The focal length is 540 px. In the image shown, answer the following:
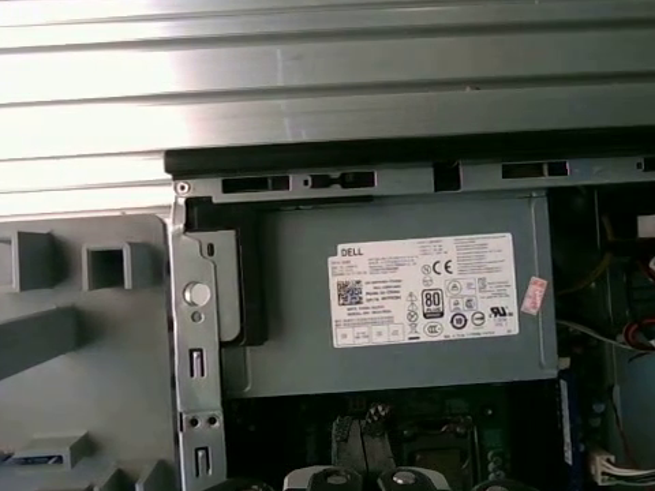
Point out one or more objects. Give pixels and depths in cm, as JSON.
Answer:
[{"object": "tray", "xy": [126, 367], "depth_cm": 37.2}, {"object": "label", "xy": [423, 289], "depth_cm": 22.4}, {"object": "small pink-and-white sticker", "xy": [534, 293], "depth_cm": 22.5}]

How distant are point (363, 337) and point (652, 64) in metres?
0.323

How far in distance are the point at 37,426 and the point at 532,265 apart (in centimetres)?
33.9

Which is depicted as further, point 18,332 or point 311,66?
point 311,66

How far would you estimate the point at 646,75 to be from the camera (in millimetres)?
386

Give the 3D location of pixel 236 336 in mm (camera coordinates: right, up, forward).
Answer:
(-35, -35, 212)

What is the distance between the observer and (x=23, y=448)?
0.361 meters

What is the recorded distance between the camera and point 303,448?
36.3 cm

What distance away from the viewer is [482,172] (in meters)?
0.215

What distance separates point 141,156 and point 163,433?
193 mm

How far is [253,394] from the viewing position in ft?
0.731

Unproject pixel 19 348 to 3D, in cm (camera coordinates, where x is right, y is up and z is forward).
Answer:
(-17.1, -5.7, 29.9)

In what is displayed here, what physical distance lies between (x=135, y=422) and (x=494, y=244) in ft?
0.910

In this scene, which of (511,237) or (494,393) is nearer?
(511,237)

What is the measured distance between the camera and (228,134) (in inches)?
14.92

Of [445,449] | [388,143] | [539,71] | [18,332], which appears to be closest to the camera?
[388,143]

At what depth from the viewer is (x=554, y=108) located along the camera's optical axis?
38.5 cm

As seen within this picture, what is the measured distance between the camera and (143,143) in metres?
0.378
